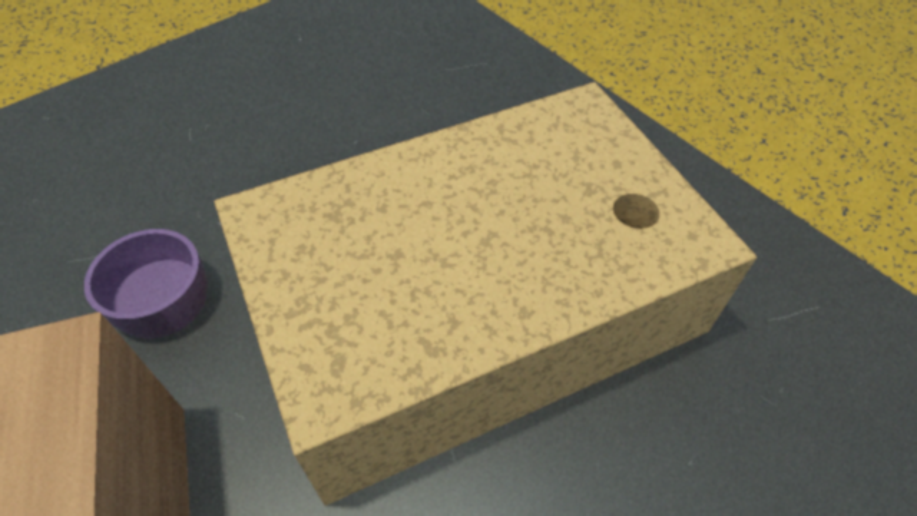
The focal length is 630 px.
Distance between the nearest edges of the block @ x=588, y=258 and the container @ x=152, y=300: 17 mm
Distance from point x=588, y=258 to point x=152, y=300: 194 mm
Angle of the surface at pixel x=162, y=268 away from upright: 89°
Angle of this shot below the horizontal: 54°
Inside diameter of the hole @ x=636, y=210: 19 mm
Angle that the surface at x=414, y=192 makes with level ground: 0°
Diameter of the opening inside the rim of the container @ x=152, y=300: 43 mm
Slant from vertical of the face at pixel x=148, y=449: 0°
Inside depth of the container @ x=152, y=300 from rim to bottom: 18 mm
